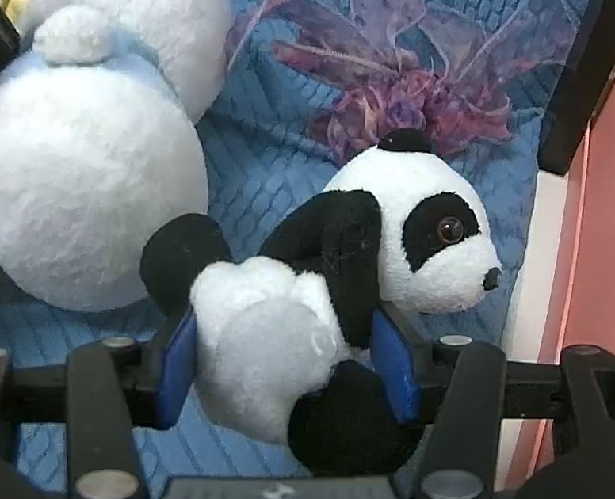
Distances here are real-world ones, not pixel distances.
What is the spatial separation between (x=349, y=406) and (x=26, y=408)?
6.4cm

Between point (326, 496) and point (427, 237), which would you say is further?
point (427, 237)

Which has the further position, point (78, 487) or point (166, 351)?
point (166, 351)

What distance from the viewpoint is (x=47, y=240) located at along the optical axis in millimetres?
198

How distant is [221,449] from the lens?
0.774ft

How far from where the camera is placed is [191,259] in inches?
5.50

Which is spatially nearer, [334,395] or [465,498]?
[465,498]

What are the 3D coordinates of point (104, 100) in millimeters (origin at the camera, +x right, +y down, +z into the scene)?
(-74, -53, 200)

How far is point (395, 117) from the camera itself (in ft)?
1.111

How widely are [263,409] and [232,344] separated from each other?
1.5cm

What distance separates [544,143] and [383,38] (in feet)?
0.415

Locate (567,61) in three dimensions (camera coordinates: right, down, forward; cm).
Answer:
(16.3, -11.4, 32.7)

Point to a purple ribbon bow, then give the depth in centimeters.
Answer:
(399, 67), 34.1 centimeters

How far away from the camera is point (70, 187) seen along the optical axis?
0.193 m

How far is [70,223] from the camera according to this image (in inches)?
7.78

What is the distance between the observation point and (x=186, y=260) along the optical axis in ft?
0.458

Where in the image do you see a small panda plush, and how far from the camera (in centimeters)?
[399,231], 14.8 centimeters

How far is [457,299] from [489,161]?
23.6cm

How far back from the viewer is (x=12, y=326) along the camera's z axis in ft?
0.821
